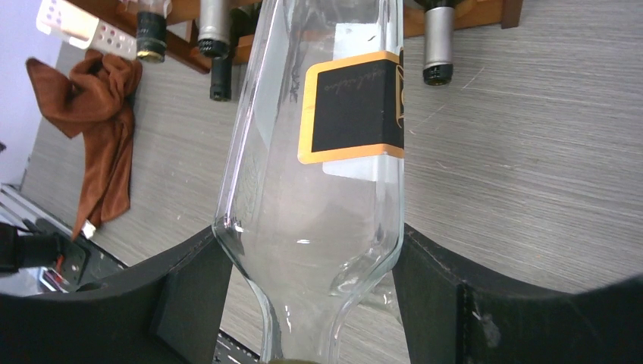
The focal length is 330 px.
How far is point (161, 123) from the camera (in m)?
0.550
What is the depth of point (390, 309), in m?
0.346
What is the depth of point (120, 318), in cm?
6.2
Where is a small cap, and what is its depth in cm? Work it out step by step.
Position in the image: (438, 73)
Endpoints: (423, 74), (452, 74)
Apparent size = 452 − 423 = 29 px
Physical size ≈ 2.7 cm
Distance = focal length × physical size / apparent size = 330 × 2.7 / 29 = 30.7 cm
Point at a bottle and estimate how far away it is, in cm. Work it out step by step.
Position in the image: (308, 223)
Endpoints: (222, 181), (403, 181)
Apparent size = 403 − 222 = 181 px
Physical size ≈ 6.4 cm
Distance = focal length × physical size / apparent size = 330 × 6.4 / 181 = 11.7 cm
